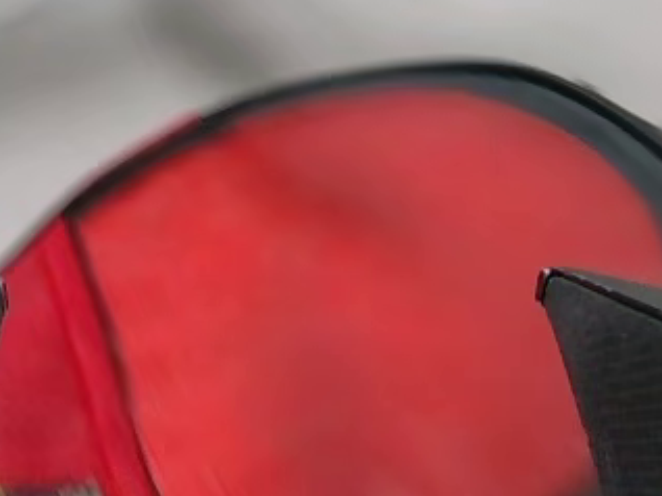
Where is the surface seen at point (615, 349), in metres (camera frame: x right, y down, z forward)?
(0.030, 0.011, 0.094)

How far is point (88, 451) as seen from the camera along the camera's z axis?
7.53 inches

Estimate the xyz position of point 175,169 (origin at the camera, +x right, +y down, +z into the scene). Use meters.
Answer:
(-0.048, -0.024, 0.253)

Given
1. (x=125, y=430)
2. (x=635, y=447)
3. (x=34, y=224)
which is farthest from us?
(x=34, y=224)

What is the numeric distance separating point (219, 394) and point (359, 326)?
0.040 metres

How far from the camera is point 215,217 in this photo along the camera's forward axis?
240 millimetres

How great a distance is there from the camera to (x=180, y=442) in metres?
0.196

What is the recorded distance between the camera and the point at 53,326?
211 millimetres

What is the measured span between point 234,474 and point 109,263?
74mm

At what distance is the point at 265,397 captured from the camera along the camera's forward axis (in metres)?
0.203

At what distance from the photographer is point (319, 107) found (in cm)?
26.7

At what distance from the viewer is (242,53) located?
30.5 centimetres

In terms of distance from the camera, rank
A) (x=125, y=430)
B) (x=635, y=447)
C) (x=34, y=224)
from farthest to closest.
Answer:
(x=34, y=224) → (x=125, y=430) → (x=635, y=447)

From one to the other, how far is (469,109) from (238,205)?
75mm

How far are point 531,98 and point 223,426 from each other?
0.134m

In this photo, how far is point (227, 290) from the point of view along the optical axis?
0.224 metres

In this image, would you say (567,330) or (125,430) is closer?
(567,330)

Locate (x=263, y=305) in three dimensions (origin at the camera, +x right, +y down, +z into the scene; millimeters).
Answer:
(-18, 15, 220)

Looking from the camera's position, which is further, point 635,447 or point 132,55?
point 132,55

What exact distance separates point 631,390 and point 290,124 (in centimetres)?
18.7

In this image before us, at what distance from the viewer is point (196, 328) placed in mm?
216

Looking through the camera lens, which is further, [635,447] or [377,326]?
[377,326]

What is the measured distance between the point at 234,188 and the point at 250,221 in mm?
15
